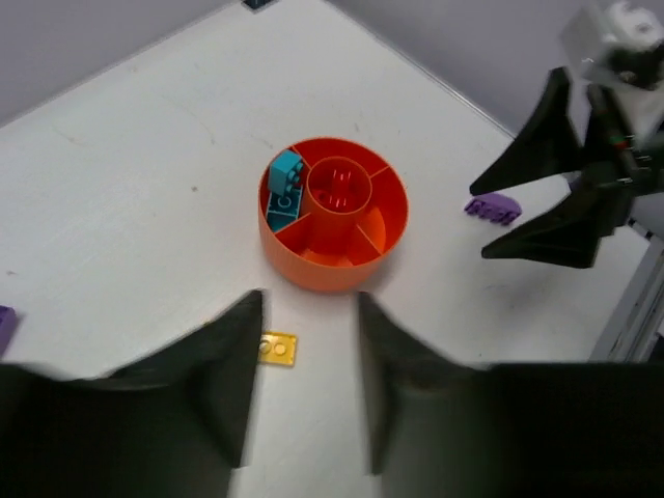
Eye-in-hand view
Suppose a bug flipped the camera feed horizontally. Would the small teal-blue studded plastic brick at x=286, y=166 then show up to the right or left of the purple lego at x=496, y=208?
right
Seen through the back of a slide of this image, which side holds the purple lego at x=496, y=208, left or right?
left
